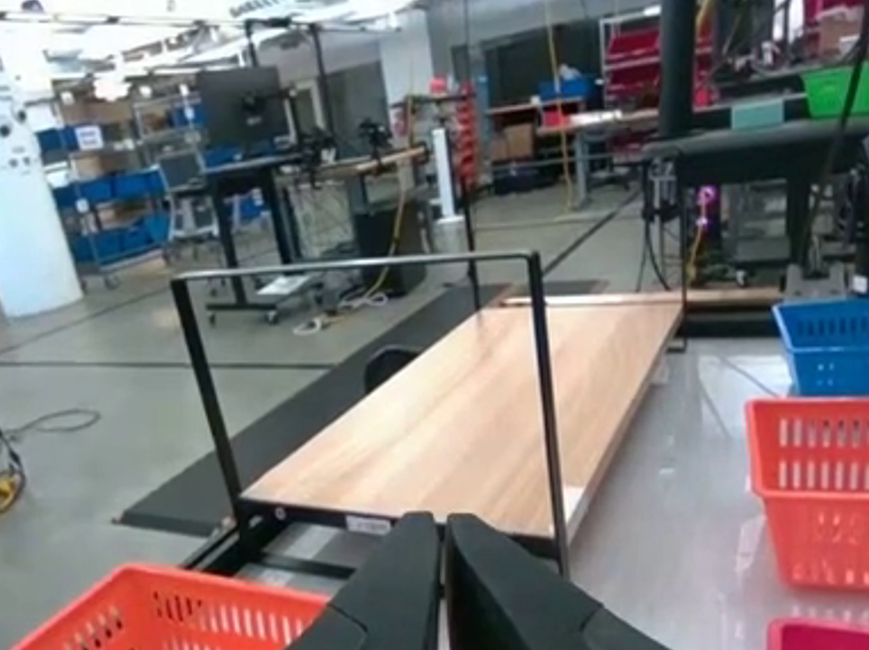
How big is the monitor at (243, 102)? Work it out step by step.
Physical size ≈ 34.4 cm
Edges: (241, 69), (246, 146)
Size in the image = √((246 − 241)² + (146 − 69)²) = 77 px
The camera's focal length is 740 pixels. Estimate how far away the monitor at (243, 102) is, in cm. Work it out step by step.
Distance = focal length × physical size ÷ size in the image = 740 × 34.4 ÷ 77 = 330.6 cm
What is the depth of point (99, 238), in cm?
415.3
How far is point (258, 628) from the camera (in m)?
0.329
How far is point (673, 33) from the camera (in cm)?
106.6
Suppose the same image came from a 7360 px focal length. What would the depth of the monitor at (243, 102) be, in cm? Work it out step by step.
Distance = focal length × physical size ÷ size in the image = 7360 × 34.4 ÷ 77 = 3288.1 cm
